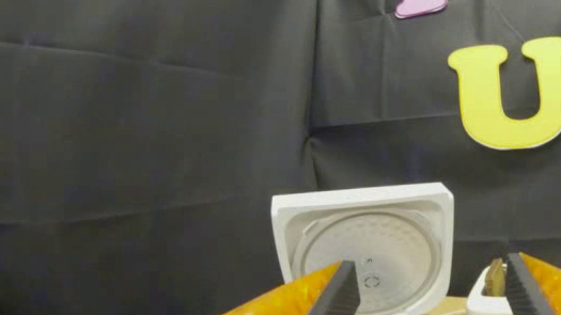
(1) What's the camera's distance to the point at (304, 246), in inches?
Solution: About 18.9 inches.
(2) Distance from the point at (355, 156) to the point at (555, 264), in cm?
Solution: It comes to 72.8 centimetres.
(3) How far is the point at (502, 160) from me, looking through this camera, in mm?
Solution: Its depth is about 757 millimetres.
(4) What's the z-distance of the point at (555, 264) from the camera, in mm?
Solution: 643 millimetres, roughly.
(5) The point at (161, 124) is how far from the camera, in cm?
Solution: Close to 90.3 centimetres.
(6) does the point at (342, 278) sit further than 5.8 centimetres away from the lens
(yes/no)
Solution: yes
